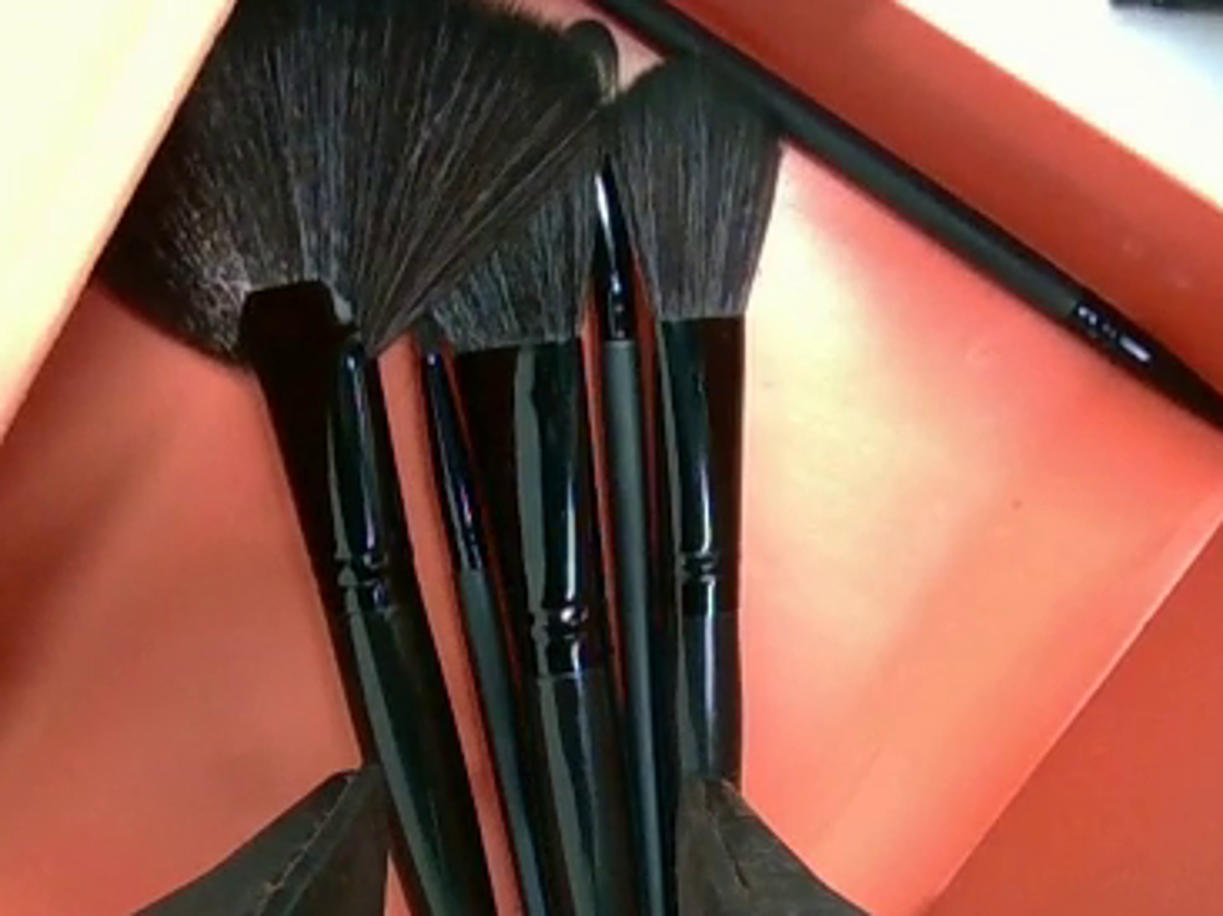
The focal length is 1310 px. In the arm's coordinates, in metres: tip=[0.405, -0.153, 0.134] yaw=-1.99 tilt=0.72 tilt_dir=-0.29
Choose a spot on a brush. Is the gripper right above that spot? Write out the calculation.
Brush: pixel (379, 115)
Spot straight below the gripper: (563, 733)
Offset right in the image: about -0.019 m
Offset up in the image: about 0.078 m
Image right, in the arm's axes = (cos(yaw), sin(yaw)) = (cos(-1.99), sin(-1.99)) = (-0.407, -0.913)
Image up, in the arm's axes = (-sin(yaw), cos(yaw)) = (0.913, -0.407)
Move = offset right * image right + offset up * image up = -0.019 * (-0.407, -0.913) + 0.078 * (0.913, -0.407) = (0.079, -0.014) m
Target = tip + move = (0.405, -0.153) + (0.079, -0.014) = (0.484, -0.167) m
Length of the move = sqrt(0.079^2 + (-0.014)^2) = 0.080 m
Lined up (within 0.02 m)? 0.080 >= 0.02, so no
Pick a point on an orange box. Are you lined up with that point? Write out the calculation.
Orange box: pixel (1097, 683)
Spot straight below the gripper: (563, 733)
Offset right in the image: about 0.077 m
Offset up in the image: about 0.005 m
Image right, in the arm's axes = (cos(yaw), sin(yaw)) = (cos(-1.99), sin(-1.99)) = (-0.407, -0.913)
Image up, in the arm's axes = (-sin(yaw), cos(yaw)) = (0.913, -0.407)
Move = offset right * image right + offset up * image up = 0.077 * (-0.407, -0.913) + 0.005 * (0.913, -0.407) = (-0.027, -0.072) m
Target = tip + move = (0.405, -0.153) + (-0.027, -0.072) = (0.378, -0.225) m
Length of the move = sqrt((-0.027)^2 + (-0.072)^2) = 0.077 m
Lined up (within 0.02 m)? 0.077 >= 0.02, so no
